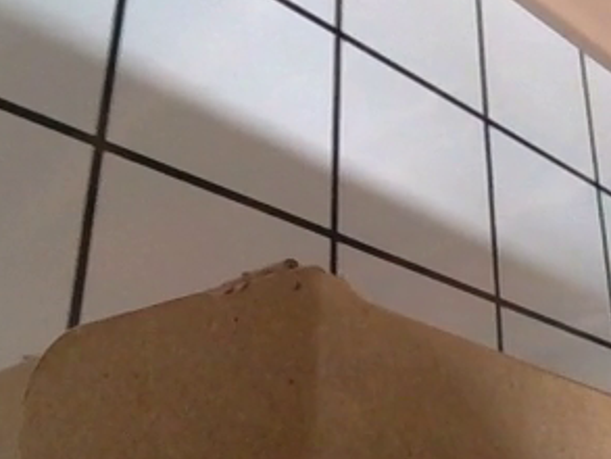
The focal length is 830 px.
Distance from camera to point x=518, y=97: does it exceed 800 mm? True or false?
Answer:
false
Work out how much farther point x=576, y=376 lies from the camera than point x=236, y=322 does. (in mm) Number only.
Answer:
317
Compare the depth of point x=474, y=249 and point x=286, y=132. Which is farther?
Answer:
point x=474, y=249
